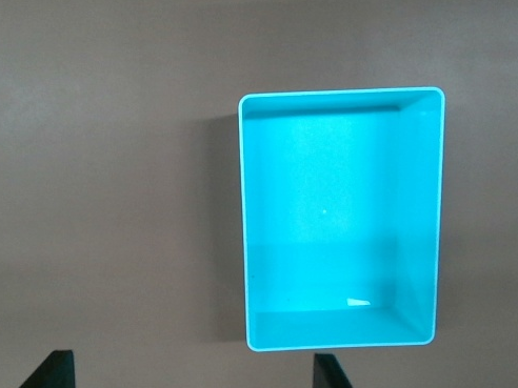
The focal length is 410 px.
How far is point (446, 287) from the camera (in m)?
0.597
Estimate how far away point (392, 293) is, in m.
0.596
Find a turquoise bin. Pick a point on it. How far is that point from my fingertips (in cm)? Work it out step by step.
Where the fingertips would meet: at (197, 362), depth ~ 16.4 cm
Turquoise bin: at (342, 165), depth ~ 57.4 cm
Ahead = object depth - fingertip depth = 57.4 - 16.4 = 41.0 cm
Right of the fingertips ~ 17.7 cm
Down from the fingertips ~ -12.8 cm
Distance = sqrt(ahead**2 + right**2 + down**2) = sqrt(41.0**2 + 17.7**2 + (-12.8)**2) = 46.5 cm
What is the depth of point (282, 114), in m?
0.565
